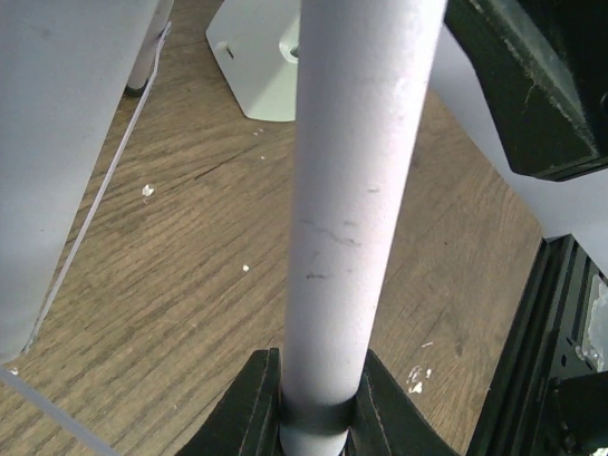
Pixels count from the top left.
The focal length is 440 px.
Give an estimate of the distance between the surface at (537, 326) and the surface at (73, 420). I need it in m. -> 0.463
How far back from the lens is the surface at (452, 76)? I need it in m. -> 0.637
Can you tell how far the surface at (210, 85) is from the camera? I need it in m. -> 0.374
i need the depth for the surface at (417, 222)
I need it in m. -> 0.450
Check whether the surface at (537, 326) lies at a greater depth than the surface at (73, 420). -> yes
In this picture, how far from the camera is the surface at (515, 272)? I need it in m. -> 0.517
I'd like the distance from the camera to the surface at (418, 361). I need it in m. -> 0.364
